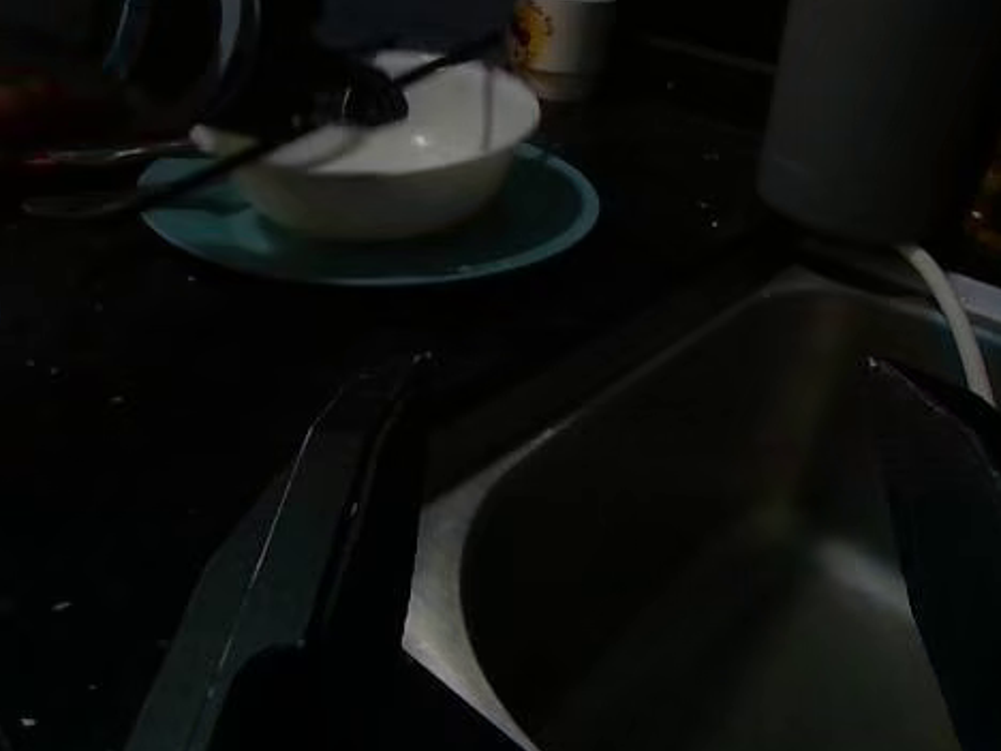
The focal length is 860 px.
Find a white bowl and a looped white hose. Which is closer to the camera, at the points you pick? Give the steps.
White bowl: at (407, 178), depth ≈ 34.0 cm
Looped white hose: at (974, 364), depth ≈ 44.8 cm
Depths: 34.0 < 44.8
Answer: white bowl
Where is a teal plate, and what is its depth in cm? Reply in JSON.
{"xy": [546, 208], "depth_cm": 44.0}
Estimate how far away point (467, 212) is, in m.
0.390
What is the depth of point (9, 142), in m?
0.412
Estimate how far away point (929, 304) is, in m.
0.469
